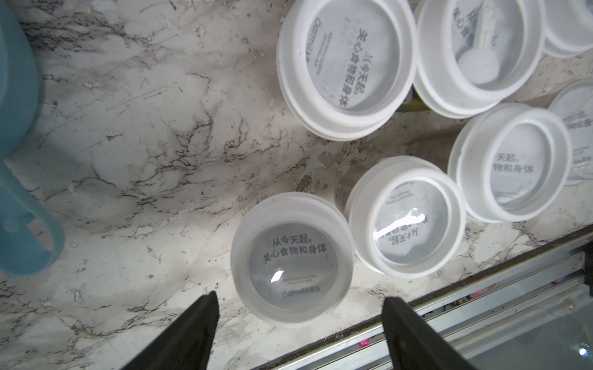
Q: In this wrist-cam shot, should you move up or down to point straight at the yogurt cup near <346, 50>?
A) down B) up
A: B
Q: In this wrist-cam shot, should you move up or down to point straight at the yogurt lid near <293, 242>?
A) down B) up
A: B
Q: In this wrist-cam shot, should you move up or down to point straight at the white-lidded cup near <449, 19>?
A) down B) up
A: B
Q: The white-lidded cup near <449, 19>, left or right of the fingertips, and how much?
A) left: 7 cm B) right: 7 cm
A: B
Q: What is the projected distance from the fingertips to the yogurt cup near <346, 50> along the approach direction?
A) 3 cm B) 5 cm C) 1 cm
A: B
